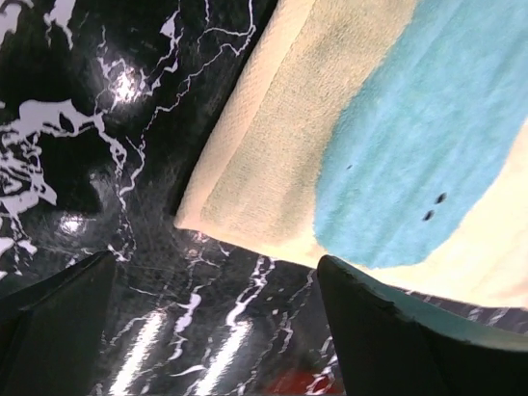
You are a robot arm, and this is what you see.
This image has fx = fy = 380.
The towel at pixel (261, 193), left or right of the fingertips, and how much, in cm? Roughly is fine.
2 cm to the right
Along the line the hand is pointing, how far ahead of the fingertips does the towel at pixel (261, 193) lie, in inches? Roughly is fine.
2 in
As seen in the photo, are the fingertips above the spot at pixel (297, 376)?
yes
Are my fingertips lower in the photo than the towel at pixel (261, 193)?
yes
